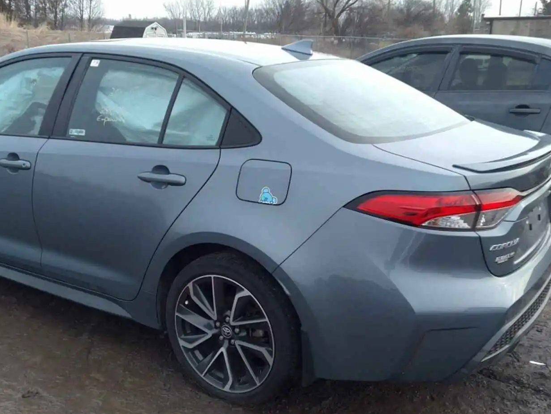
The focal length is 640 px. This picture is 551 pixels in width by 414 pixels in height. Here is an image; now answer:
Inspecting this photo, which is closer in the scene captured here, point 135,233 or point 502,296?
point 502,296

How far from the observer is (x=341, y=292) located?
8.53 feet

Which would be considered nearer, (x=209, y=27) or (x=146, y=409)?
(x=146, y=409)

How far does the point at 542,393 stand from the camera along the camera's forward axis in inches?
128

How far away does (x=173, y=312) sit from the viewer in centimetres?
309

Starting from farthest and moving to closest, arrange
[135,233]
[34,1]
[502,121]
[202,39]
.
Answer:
1. [34,1]
2. [502,121]
3. [202,39]
4. [135,233]

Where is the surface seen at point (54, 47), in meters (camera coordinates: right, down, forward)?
(-1.31, -0.94, 3.71)

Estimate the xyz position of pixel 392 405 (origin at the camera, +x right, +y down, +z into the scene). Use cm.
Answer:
(57, 96, 312)

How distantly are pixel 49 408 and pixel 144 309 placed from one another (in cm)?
67

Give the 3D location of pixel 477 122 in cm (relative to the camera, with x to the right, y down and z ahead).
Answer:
(108, -45, 358)

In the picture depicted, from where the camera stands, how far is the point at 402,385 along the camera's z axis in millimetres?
3300

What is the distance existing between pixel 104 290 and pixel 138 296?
0.81 feet

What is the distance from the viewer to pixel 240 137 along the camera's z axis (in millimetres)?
2919

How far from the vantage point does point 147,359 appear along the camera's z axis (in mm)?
3436

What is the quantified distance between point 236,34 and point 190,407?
102 ft

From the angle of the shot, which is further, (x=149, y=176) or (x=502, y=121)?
(x=502, y=121)

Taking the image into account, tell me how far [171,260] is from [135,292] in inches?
12.2

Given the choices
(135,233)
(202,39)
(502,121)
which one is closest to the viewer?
(135,233)

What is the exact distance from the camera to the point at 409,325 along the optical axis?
2.53m

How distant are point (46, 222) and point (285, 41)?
27.5 m

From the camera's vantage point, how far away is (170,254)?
301 cm

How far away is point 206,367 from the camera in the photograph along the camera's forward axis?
10.0 ft

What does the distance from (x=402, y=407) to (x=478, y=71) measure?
430cm
